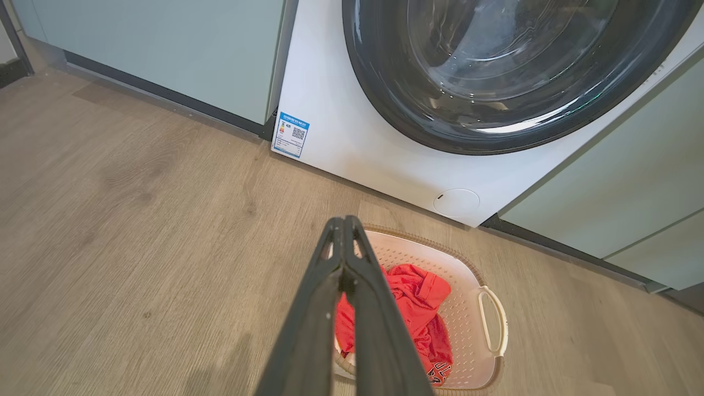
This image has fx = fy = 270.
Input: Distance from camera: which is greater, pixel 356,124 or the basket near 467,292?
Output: pixel 356,124
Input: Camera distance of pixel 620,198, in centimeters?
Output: 63.4 cm
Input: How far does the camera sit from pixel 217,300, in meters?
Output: 0.454 m
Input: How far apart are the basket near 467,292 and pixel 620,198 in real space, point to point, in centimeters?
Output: 49.4 cm
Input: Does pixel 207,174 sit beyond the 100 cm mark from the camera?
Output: no
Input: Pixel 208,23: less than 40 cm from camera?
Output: no
